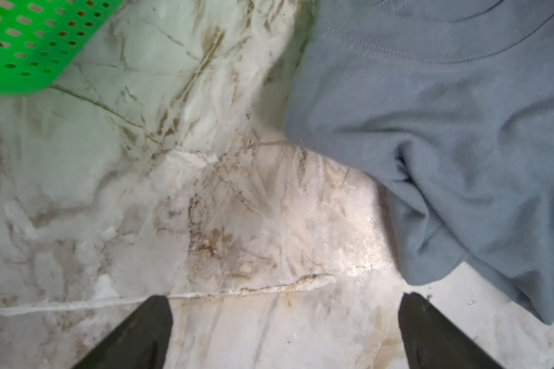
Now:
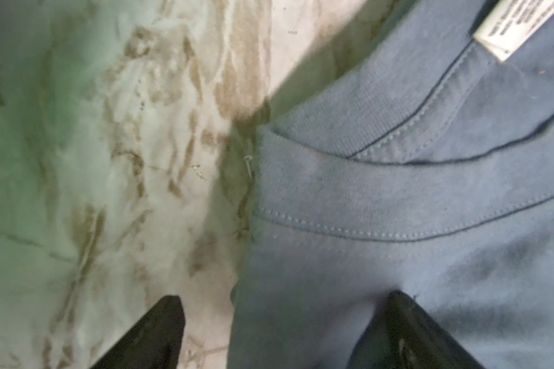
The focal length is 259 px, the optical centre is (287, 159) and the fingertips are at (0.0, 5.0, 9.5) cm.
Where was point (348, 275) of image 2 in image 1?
[361, 66]
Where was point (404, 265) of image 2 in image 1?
[393, 67]
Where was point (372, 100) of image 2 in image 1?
out of view
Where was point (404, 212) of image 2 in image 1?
[395, 39]
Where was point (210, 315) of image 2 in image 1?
[269, 117]
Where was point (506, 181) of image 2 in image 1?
[455, 41]
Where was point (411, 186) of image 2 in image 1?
[399, 26]
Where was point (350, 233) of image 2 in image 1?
[364, 43]
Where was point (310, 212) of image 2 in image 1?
[344, 29]
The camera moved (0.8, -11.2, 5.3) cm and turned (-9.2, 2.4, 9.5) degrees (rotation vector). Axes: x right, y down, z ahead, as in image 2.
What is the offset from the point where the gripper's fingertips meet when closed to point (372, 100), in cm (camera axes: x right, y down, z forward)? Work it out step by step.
In image 1: out of view, so can't triangulate
Estimated depth: about 8.8 cm
Right of the camera = (x - centre x) * depth / focal length = (372 - 287) * 8.8 / 259 = 2.9 cm
Down from the camera = (y - centre y) * depth / focal length = (100 - 159) * 8.8 / 259 = -2.0 cm
From the fingertips = (right, down, depth) - fingertips = (2.9, -2.0, 8.8) - (0.0, 5.0, 9.5) = (2.9, -7.0, -0.7) cm
Is that point where the fingertips would close? no
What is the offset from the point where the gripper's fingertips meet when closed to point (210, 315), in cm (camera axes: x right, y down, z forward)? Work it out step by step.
In image 1: (269, 117)
Lens distortion: small
With the camera's turn undone = (269, 117) rotated by (9.2, -2.4, -9.5) degrees = (247, 77)
Shift in y = 77 - 315 = -238 px
Pixels from centre = 77 - 159 = -82 px
Depth = (focal length * move down - pixels from centre * move ahead) / shift = (259 * (-11.2) - (-82) * 5.3) / (-238) = (-2900.8 - (-434.6)) / (-238) = -2466.2 / (-238) = 10.4 cm
Right of the camera: about -3.1 cm
Down from the camera: about 5.9 cm
From the fingertips = (right, down, depth) - fingertips = (-3.1, 5.9, 10.4) - (0.0, 5.0, 9.5) = (-3.1, 0.9, 0.9) cm
Is that point where the fingertips would close? maybe
